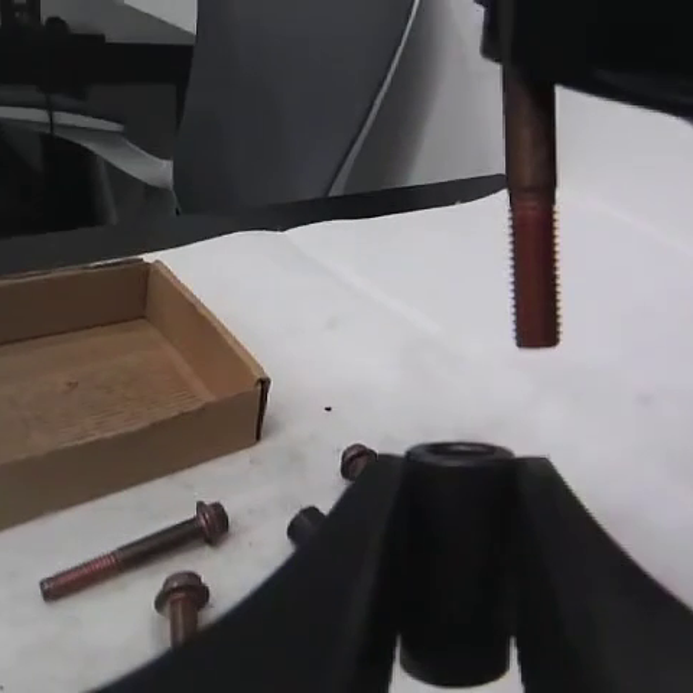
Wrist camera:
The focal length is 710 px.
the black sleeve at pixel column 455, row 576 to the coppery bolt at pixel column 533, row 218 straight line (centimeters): 6
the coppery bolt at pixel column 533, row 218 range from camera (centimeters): 13
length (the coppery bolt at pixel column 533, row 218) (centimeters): 5
